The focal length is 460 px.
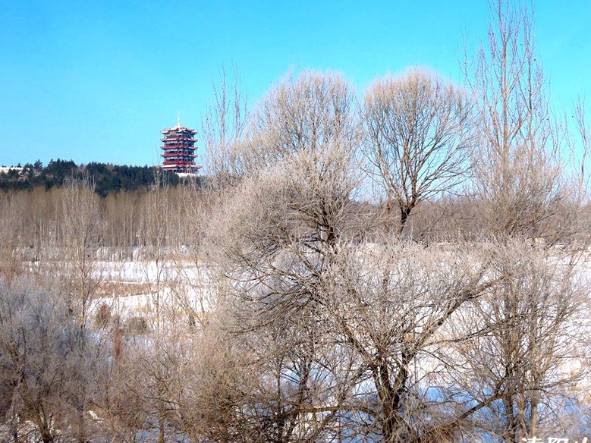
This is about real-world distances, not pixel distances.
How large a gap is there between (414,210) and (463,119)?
2.49 metres

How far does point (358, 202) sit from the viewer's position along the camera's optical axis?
9455mm

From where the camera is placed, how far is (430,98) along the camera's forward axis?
35.3 ft

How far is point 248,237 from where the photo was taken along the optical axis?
911 cm

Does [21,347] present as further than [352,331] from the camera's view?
Yes

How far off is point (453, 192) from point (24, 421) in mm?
12437

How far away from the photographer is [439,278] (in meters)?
8.25

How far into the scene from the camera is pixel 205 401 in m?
9.36

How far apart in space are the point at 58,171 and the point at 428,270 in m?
47.6

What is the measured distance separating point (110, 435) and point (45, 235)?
2129 centimetres

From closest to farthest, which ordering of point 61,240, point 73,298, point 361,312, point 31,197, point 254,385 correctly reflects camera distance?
point 361,312, point 254,385, point 73,298, point 61,240, point 31,197

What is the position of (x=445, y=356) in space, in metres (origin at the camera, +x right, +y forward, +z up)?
(2.78, 8.59, -2.49)

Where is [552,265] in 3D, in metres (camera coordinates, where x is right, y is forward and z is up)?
(4.50, 8.10, -0.78)

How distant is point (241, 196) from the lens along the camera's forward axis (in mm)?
9328

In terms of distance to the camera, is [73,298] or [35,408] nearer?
[35,408]

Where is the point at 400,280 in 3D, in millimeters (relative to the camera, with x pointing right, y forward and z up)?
(1786, 7912, -1002)

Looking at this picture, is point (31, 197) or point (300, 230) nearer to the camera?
point (300, 230)

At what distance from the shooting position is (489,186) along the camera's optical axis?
9.78 meters

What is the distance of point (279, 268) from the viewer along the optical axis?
9.35 metres

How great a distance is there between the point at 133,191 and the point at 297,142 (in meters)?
36.2

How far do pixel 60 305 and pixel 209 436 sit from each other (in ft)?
26.7

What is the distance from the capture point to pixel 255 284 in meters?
9.47

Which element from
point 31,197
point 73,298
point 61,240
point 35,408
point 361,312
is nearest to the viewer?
point 361,312
